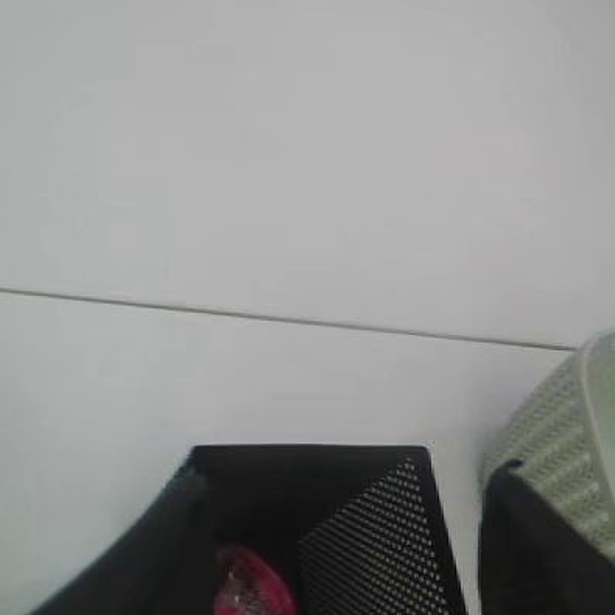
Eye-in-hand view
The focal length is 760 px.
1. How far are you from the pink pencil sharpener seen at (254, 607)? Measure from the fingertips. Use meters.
0.164 m
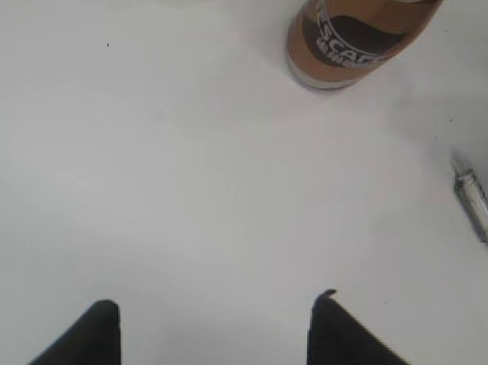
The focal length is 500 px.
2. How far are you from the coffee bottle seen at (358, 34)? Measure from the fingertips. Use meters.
0.189 m
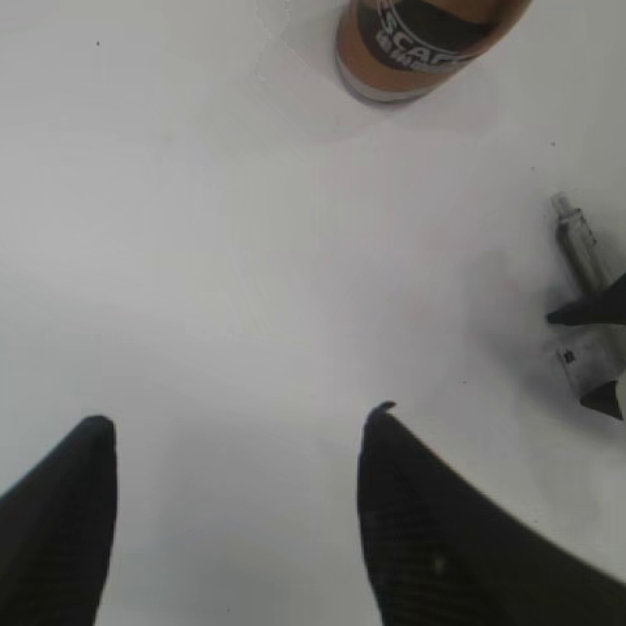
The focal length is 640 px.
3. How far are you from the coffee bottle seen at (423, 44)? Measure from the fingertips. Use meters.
0.197 m
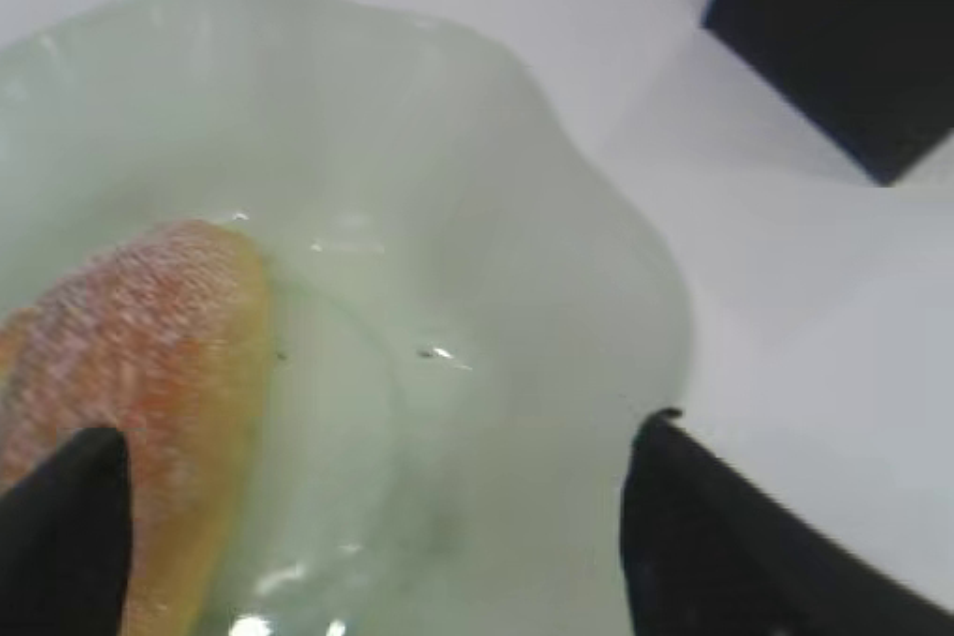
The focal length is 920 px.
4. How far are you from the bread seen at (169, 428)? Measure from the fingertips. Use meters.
0.081 m
